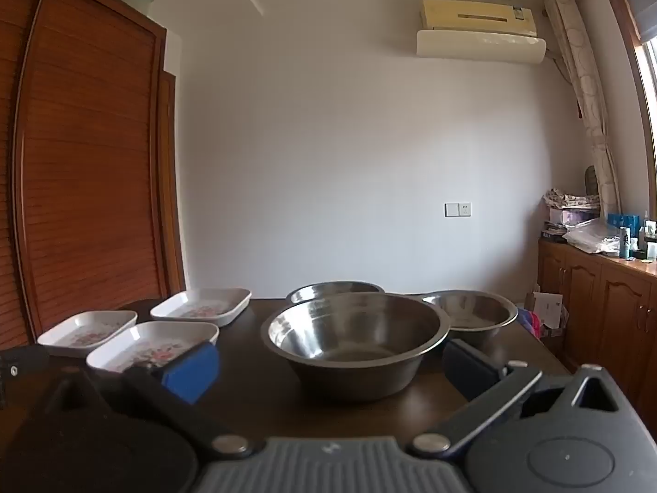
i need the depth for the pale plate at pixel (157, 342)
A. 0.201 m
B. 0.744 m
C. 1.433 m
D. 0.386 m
D
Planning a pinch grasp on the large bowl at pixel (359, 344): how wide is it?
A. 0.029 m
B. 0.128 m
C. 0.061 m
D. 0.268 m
B
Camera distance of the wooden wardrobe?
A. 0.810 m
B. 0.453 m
A
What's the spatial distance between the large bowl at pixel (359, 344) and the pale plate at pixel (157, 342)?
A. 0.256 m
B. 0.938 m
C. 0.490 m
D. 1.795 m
A
